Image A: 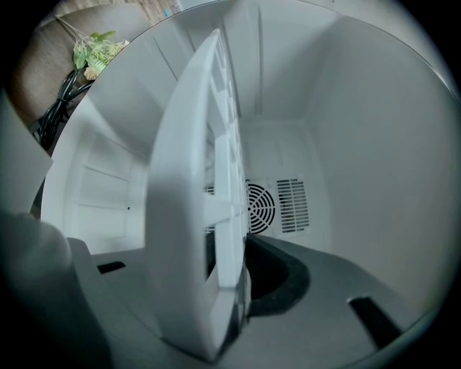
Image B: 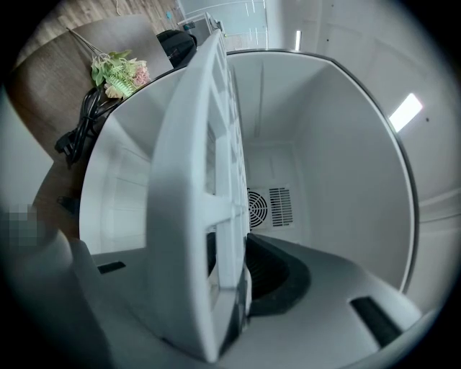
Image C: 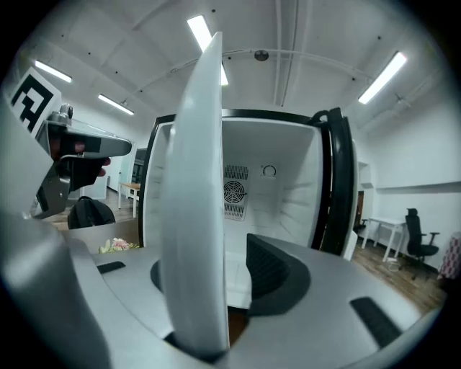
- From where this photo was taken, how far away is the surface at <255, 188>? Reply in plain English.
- The surface at <255, 188> appears at a camera distance of 38.1 cm.
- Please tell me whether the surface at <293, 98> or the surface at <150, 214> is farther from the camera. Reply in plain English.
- Measured from the camera, the farther of the surface at <293, 98> and the surface at <150, 214> is the surface at <293, 98>.
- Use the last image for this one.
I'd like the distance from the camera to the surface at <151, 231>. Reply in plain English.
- The distance between the lens and the surface at <151, 231> is 22.6 cm.
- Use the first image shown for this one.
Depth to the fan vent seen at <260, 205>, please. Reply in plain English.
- The fan vent seen at <260, 205> lies at roughly 16.1 cm from the camera.
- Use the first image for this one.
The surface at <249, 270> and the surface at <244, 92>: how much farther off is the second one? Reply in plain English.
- The surface at <244, 92> is more remote from the camera than the surface at <249, 270> by 5.9 cm.
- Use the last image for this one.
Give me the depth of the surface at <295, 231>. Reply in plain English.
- Seen from the camera, the surface at <295, 231> lies at a depth of 21.2 cm.
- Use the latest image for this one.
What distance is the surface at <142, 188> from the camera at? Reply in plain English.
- The distance from the camera to the surface at <142, 188> is 22.3 cm.
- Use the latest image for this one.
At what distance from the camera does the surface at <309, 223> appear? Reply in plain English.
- Measured from the camera, the surface at <309, 223> is 16.9 cm away.
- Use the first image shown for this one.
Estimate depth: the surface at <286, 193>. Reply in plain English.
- The surface at <286, 193> is at a depth of 16.5 cm.
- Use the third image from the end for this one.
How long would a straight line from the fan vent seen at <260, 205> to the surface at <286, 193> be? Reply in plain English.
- Measured point to point, the fan vent seen at <260, 205> and the surface at <286, 193> are 4.8 cm apart.
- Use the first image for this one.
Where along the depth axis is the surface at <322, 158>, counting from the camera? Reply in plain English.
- The surface at <322, 158> is at a depth of 15.0 cm.
